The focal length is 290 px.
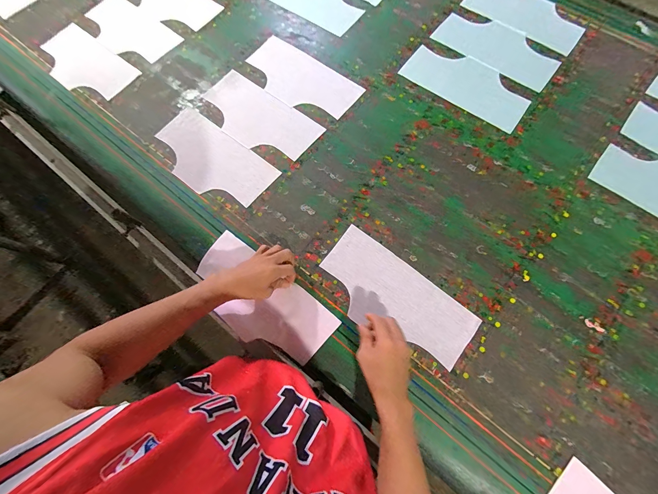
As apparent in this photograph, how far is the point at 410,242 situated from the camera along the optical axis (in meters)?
0.592

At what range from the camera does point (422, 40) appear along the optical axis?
30.12 inches

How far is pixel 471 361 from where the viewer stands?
0.522 metres

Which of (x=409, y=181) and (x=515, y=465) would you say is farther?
(x=409, y=181)

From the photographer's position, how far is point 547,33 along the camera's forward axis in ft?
2.489

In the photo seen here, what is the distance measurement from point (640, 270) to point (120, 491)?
0.831m

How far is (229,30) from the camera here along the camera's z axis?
2.624 feet

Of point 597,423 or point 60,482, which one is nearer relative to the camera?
point 60,482

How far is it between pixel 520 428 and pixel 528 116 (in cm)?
65.8

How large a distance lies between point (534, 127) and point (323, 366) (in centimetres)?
70.7

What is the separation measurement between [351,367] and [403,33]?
2.750ft

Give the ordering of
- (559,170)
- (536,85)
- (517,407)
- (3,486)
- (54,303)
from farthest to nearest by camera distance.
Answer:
(54,303)
(536,85)
(559,170)
(517,407)
(3,486)

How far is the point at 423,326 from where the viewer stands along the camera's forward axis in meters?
0.543

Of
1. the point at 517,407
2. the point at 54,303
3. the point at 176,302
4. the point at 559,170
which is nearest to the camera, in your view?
the point at 176,302

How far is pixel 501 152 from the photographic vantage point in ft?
2.132

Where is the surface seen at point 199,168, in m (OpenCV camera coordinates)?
(-0.298, -0.181, 0.665)

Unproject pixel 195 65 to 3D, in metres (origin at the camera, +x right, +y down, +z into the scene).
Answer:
(-0.350, -0.475, 0.757)

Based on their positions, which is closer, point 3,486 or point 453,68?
point 3,486

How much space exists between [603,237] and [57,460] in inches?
33.08

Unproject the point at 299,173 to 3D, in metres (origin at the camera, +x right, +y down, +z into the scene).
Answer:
(-0.065, -0.165, 0.649)

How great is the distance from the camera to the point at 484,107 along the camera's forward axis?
2.318ft

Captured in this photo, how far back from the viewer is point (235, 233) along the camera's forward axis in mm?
608

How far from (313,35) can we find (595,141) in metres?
0.738
